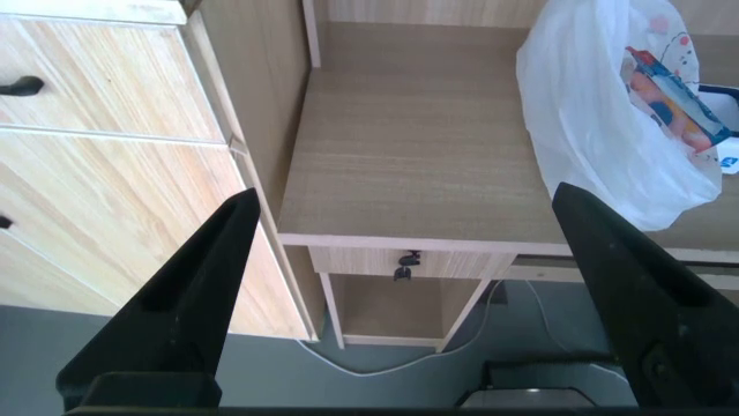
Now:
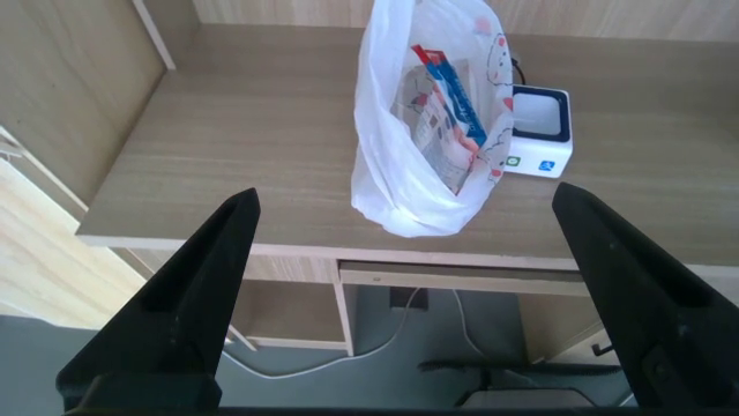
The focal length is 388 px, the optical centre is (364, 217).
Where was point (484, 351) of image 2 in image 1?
[568, 347]
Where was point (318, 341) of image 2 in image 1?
[413, 338]
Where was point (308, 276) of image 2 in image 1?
[474, 272]
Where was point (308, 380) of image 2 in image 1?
[399, 378]
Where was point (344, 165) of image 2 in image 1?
[520, 163]
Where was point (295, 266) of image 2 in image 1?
[468, 263]
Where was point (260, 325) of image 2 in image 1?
[354, 323]
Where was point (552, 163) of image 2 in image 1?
[734, 159]
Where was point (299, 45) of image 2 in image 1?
[433, 43]
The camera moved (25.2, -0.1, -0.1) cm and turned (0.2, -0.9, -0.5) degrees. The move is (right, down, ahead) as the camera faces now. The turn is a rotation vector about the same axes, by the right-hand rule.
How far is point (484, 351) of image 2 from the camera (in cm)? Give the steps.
In image 1: (568, 347)
Lens distortion: small
Without the rotation = (568, 347) rotated by (-0.2, 0.9, 0.5) degrees = (575, 351)
Shift in x = 575 - 484 = 91 px
Pixels from centre = 575 - 364 = 211 px
Depth = (focal length * move right - pixels from centre * move ahead) / shift = (388 * 25.2 - 211 * (-0.1)) / 91 = (9777.6 - (-21.1)) / 91 = 9798.7 / 91 = 107.7 cm
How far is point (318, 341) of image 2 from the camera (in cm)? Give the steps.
In image 1: (413, 338)
Lens distortion: small
Without the rotation = (413, 338) rotated by (-0.2, 0.9, 0.5) degrees = (418, 340)
Shift in x = 418 - 318 = 100 px
Pixels from centre = 418 - 364 = 54 px
Depth = (focal length * move right - pixels from centre * move ahead) / shift = (388 * 25.2 - 54 * (-0.1)) / 100 = (9777.6 - (-5.4)) / 100 = 9783 / 100 = 97.8 cm
